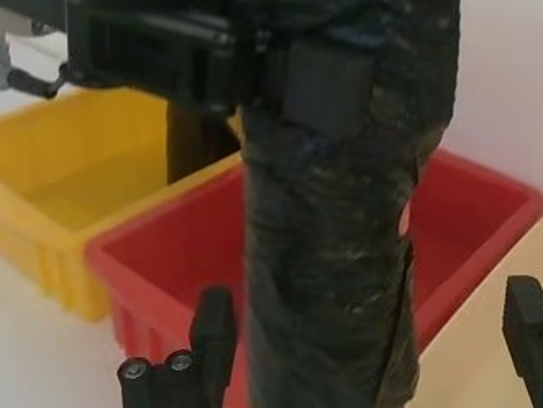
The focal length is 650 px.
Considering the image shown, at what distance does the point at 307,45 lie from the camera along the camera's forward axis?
5.23 inches

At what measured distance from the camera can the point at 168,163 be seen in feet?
1.752

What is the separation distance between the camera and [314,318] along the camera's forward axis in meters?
0.167

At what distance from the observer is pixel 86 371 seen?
1.270ft

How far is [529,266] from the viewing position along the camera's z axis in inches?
14.97

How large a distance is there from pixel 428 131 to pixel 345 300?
0.048 metres

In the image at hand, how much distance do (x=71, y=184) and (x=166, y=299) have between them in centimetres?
24.7

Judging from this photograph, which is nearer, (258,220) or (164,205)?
(258,220)

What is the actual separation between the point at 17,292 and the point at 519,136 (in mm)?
350

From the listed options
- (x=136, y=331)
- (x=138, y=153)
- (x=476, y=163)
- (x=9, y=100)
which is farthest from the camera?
(x=9, y=100)

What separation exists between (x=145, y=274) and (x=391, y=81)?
29.2 cm

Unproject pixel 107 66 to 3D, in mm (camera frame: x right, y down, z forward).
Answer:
(-38, -32, 153)

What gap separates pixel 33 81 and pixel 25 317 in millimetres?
211

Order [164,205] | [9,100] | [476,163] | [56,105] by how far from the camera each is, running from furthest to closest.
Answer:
[9,100], [56,105], [476,163], [164,205]

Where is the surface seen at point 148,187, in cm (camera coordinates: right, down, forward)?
(-9.9, -1.4, 54.3)

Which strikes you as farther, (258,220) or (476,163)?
(476,163)

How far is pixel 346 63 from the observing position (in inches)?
5.15

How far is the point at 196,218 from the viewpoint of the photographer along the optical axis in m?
0.418

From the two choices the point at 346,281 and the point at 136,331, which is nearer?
the point at 346,281

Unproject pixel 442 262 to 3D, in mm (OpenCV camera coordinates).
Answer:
(124, 43, 460)

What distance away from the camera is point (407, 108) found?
5.42 inches

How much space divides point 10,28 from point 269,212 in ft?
0.437

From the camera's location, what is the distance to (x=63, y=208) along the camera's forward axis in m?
0.518
